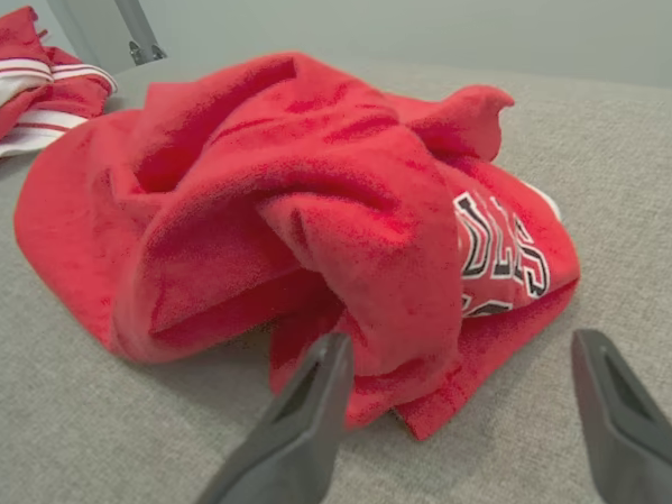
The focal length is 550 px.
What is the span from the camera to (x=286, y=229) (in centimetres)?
11.3

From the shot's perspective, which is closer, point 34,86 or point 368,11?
point 34,86

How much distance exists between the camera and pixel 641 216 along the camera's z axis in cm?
20.5

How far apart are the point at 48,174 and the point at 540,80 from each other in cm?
28.3

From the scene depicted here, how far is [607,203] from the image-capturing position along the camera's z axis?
216 millimetres

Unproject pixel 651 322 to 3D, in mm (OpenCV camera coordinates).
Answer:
(101, 22, 163)

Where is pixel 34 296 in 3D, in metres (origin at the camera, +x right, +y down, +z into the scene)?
(-0.135, 0.021, 0.281)

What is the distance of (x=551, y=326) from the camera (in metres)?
0.173

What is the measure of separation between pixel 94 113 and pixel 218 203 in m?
0.340

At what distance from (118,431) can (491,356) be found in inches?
5.06

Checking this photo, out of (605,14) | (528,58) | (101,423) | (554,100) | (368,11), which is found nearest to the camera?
(101,423)

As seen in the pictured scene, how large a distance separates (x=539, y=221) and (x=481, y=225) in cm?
4.5

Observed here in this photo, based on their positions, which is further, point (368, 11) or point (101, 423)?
point (368, 11)

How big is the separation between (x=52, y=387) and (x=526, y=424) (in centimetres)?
17.8

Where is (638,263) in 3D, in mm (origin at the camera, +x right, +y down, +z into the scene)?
(109, 3, 184)

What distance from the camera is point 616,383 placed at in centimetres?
8.3

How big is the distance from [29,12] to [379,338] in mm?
468

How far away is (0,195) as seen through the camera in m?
0.386

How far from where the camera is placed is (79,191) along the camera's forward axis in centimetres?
25.7

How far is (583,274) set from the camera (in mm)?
187

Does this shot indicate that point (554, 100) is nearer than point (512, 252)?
No

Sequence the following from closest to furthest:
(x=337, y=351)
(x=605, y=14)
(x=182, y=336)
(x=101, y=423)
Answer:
1. (x=337, y=351)
2. (x=182, y=336)
3. (x=101, y=423)
4. (x=605, y=14)

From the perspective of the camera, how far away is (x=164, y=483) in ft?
0.577
